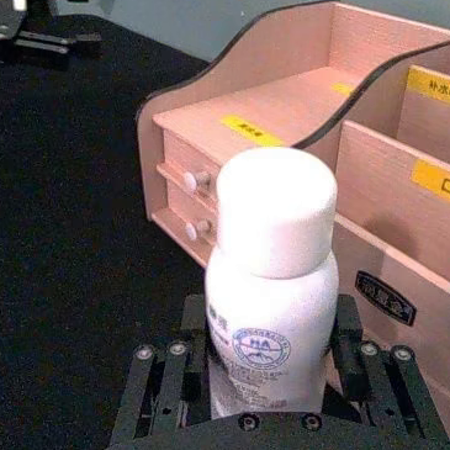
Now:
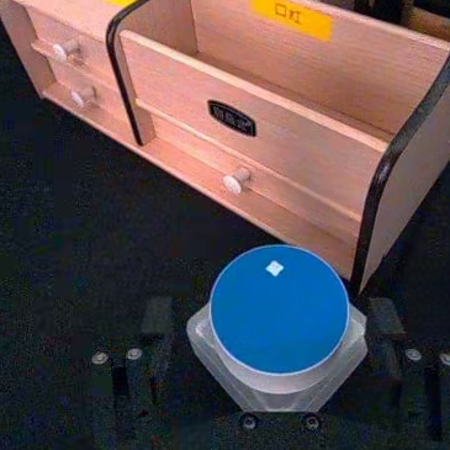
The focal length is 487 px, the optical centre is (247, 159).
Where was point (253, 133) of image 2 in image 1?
[409, 322]
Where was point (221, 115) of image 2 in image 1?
[371, 291]
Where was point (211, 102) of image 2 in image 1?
[362, 274]
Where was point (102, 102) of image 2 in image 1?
[214, 240]
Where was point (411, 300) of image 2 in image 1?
out of view
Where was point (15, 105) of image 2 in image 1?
[120, 222]
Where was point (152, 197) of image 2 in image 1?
hidden
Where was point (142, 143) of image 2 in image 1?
hidden
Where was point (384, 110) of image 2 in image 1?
out of view
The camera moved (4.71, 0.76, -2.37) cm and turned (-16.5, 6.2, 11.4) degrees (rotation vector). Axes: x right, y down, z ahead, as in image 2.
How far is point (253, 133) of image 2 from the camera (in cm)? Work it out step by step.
In image 1: (409, 322)
Lens distortion: small
Corrected for the turn = (409, 322) rotated by (16.5, -6.2, -11.4) degrees = (360, 147)
Disparity in x = 360 - 253 = 107 px
Pixels from centre = 360 - 247 = 113 px
Depth = (focal length × move right - pixels from centre × move ahead) / disparity = (487 × 4.71 - 113 × (-2.37)) / 107 = (2293.77 - (-267.81)) / 107 = 2561.58 / 107 = 23.9 cm
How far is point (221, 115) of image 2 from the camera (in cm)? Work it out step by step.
In image 1: (371, 291)
Lens distortion: small
Corrected for the turn = (371, 291) rotated by (16.5, -6.2, -11.4) degrees = (322, 127)
Disparity in x = 322 - 221 = 101 px
Pixels from centre = 322 - 247 = 75 px
Depth = (focal length × move right - pixels from centre × move ahead) / disparity = (487 × 4.71 - 75 × (-2.37)) / 101 = (2293.77 - (-177.75)) / 101 = 2471.52 / 101 = 24.5 cm
